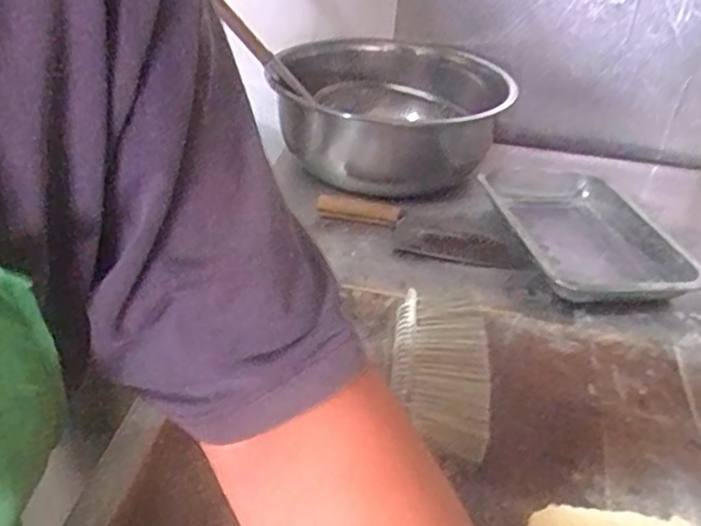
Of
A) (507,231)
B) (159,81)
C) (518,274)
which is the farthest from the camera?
(507,231)

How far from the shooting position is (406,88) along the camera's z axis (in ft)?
3.880

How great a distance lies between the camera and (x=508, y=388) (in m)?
0.646

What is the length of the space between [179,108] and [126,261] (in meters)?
0.061

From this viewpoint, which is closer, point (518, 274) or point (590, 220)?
point (518, 274)

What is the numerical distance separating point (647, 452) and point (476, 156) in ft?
1.701

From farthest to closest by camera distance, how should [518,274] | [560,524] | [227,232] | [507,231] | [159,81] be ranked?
1. [507,231]
2. [518,274]
3. [560,524]
4. [227,232]
5. [159,81]

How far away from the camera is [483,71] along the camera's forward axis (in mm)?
1136

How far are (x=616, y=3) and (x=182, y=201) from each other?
1.061 metres

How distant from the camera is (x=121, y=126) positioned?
0.238m

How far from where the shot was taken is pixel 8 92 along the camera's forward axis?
20.9 cm

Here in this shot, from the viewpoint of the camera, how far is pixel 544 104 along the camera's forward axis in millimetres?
1222

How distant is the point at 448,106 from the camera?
1169 millimetres

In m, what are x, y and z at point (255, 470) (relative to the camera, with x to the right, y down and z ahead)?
(-0.043, 0.093, 0.310)

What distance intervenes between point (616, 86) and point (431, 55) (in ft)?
1.091

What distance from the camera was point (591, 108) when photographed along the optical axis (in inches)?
47.99

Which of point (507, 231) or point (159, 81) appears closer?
point (159, 81)

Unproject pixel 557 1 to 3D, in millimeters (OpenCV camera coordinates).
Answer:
(335, -425, 1124)

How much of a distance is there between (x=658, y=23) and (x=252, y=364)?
1.070 meters

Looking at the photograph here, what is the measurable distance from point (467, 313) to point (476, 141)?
405 millimetres

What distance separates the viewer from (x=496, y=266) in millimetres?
867

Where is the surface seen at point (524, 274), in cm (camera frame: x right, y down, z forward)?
(21.6, 1.4, 85.7)

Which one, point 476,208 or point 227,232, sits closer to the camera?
point 227,232
